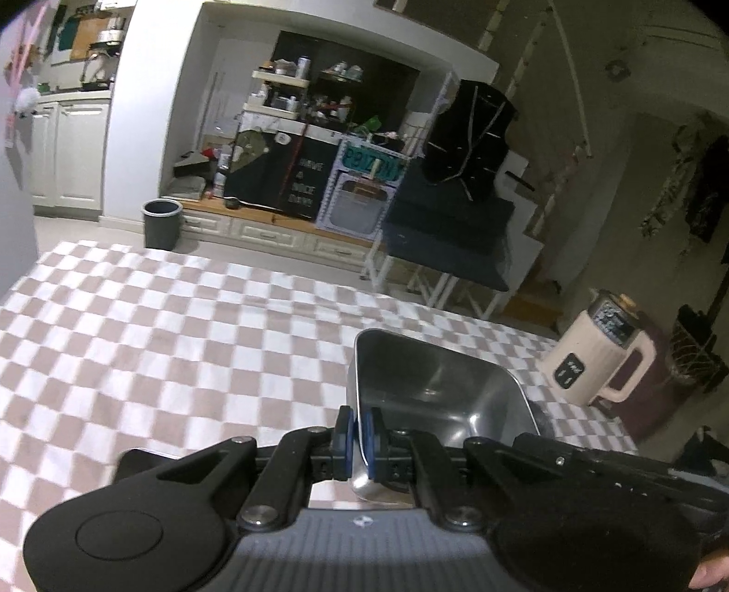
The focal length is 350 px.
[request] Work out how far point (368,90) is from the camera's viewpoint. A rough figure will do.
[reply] About 197 cm from the camera.
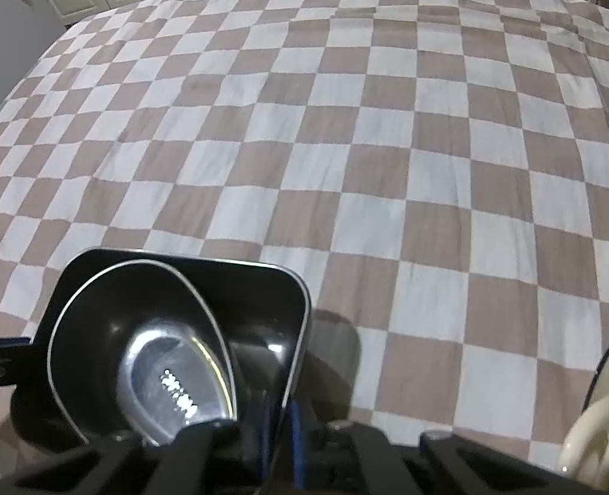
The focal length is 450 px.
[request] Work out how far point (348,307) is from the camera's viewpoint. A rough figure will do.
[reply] About 20 cm from the camera.
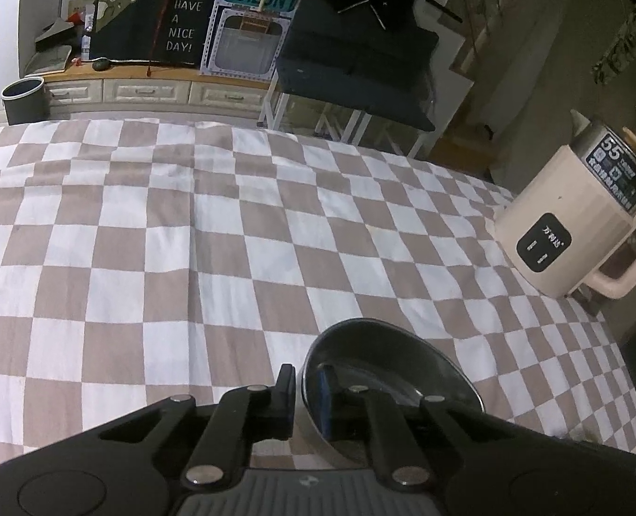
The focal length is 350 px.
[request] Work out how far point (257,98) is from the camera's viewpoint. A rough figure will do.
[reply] About 174 cm from the camera.
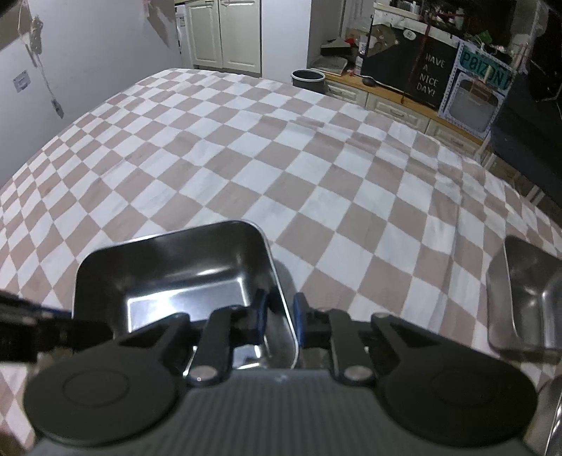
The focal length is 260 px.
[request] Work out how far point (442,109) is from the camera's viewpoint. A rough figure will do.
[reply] About 135 cm from the camera.
